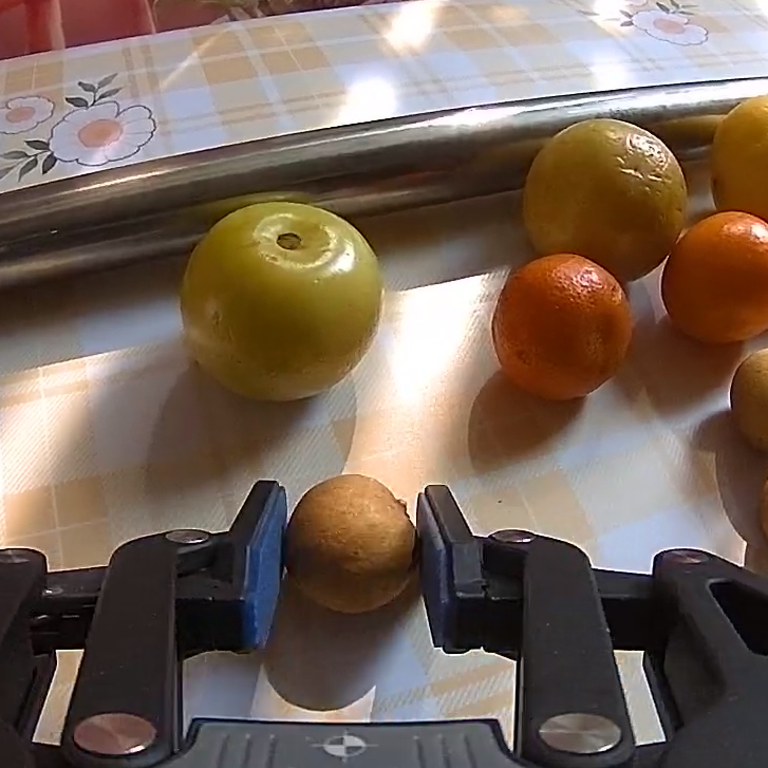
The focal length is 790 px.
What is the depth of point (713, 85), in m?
0.25
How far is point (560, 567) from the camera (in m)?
0.09
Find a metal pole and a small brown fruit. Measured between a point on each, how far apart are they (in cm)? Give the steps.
Metal pole: at (45, 224), depth ≈ 19.8 cm
Small brown fruit: at (352, 541), depth ≈ 13.6 cm
Gap across the image ≈ 10.3 cm
Depth gap = 19.8 - 13.6 = 6.2 cm
Total distance = √(gap across the image² + depth gap²) = √(10.3² + 6.2²) = 12.0 cm
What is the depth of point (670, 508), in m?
0.17
